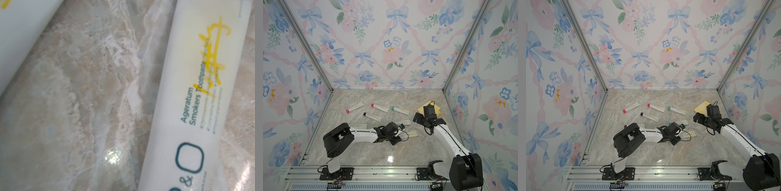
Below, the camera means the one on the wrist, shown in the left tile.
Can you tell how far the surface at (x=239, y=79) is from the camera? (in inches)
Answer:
4.4
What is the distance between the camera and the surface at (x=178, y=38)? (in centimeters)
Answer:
11.3
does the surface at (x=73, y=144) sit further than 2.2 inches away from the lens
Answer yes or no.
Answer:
yes
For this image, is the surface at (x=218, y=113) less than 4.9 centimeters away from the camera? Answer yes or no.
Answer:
no
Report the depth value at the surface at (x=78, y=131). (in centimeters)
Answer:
11.2
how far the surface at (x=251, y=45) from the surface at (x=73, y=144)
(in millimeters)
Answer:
122
